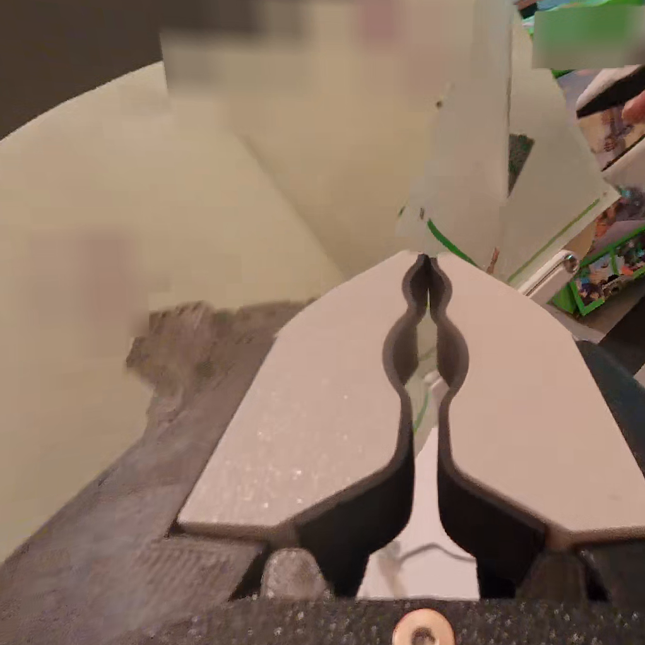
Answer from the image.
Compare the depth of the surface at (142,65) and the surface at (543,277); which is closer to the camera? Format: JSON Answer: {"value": "surface at (142,65)"}
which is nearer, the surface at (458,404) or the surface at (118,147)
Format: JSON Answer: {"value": "surface at (458,404)"}
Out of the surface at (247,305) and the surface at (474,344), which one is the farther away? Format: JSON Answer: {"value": "surface at (247,305)"}
